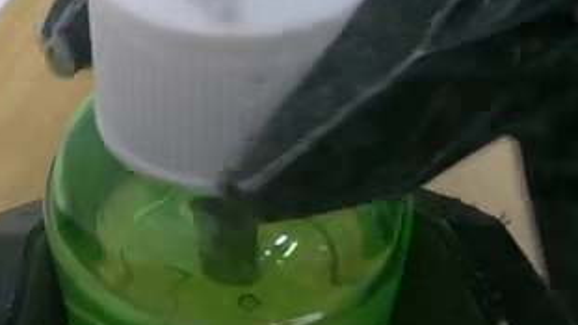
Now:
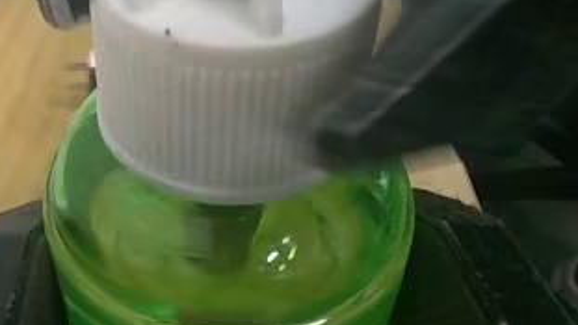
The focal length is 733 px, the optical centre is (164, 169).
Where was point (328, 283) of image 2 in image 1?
moved
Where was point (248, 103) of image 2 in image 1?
moved
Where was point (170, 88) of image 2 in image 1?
moved
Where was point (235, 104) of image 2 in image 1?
moved
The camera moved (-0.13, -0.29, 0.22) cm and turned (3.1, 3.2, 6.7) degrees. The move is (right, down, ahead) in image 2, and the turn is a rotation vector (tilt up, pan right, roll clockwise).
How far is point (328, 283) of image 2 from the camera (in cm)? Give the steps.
In image 1: it moved, so can't triangulate
Estimated depth: about 7.2 cm
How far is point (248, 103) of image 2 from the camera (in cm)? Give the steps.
In image 1: it moved, so can't triangulate
Estimated depth: about 5.7 cm
